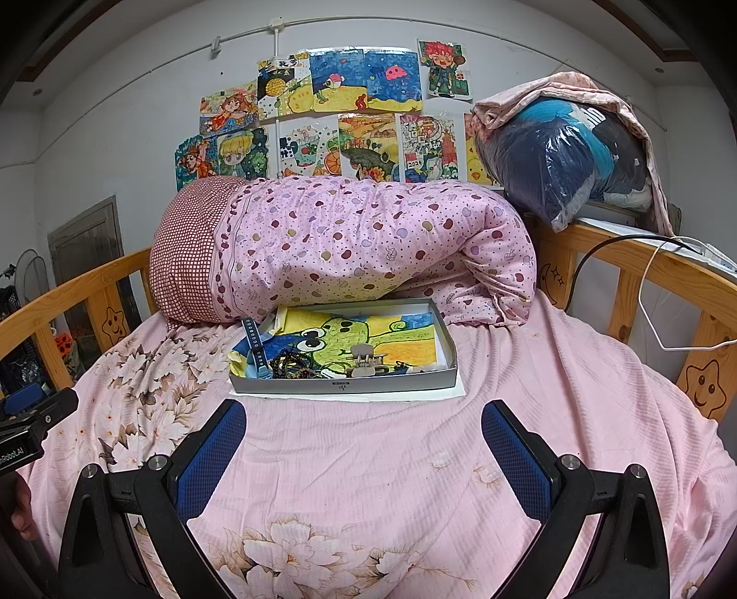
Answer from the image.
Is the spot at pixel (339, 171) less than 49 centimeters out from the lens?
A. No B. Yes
A

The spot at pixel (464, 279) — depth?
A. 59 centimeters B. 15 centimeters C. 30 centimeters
A

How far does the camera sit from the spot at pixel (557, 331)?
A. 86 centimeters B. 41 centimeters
B

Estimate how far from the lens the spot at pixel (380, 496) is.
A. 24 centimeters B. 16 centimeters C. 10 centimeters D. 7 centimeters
A

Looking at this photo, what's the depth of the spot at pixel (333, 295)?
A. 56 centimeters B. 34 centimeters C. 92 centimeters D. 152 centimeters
A

